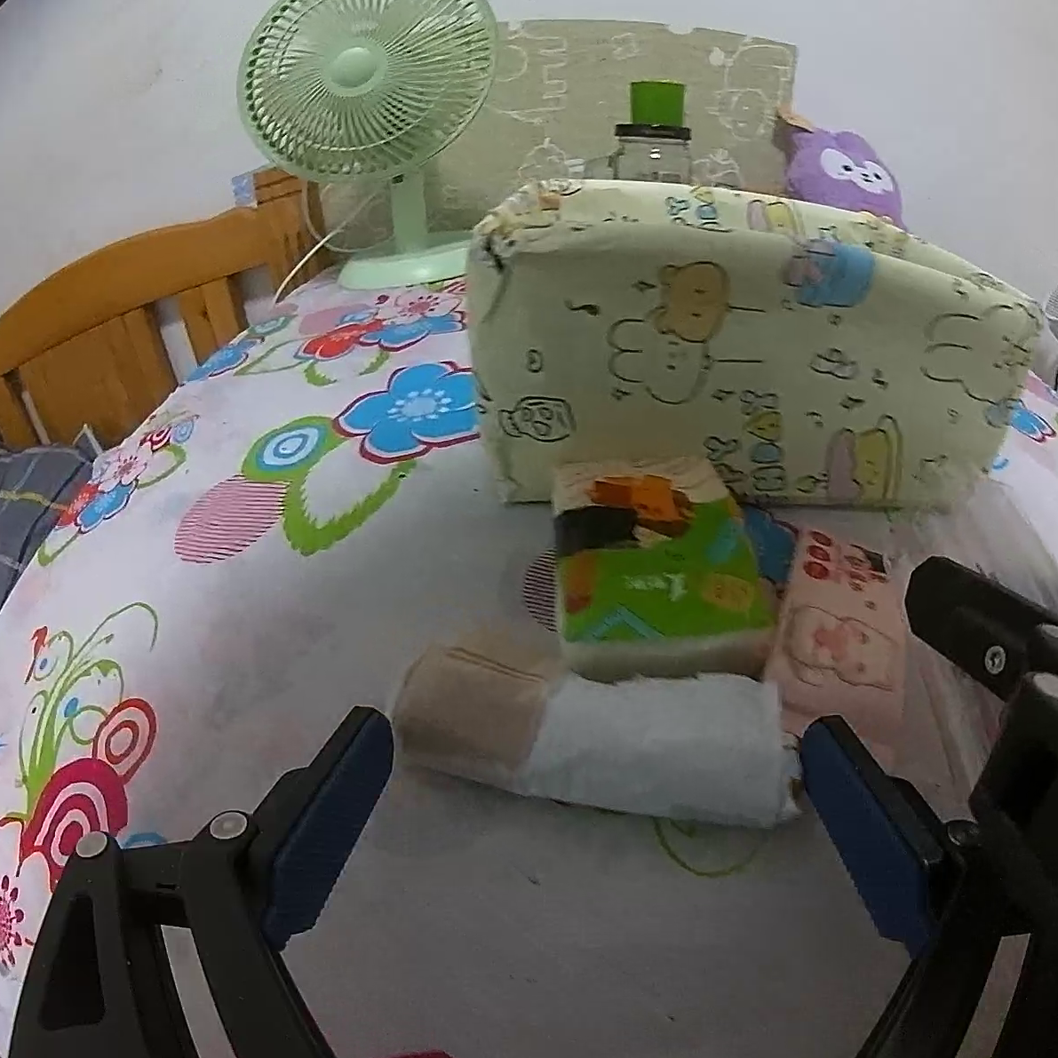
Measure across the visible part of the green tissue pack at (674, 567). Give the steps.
True size: about 5.5 cm
Edges: (556, 572), (758, 564)
Size in pixels = sqrt((758 - 556)^2 + (572 - 564)^2) = 202 px
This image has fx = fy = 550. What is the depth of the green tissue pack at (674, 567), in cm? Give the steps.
Depth = focal length * true size / size in pixels = 550 * 5.5 / 202 = 15.0 cm
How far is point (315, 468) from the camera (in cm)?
21.8
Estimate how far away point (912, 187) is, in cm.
49.9
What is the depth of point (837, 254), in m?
0.124
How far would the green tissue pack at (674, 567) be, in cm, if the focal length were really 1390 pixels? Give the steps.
Depth = focal length * true size / size in pixels = 1390 * 5.5 / 202 = 37.8 cm
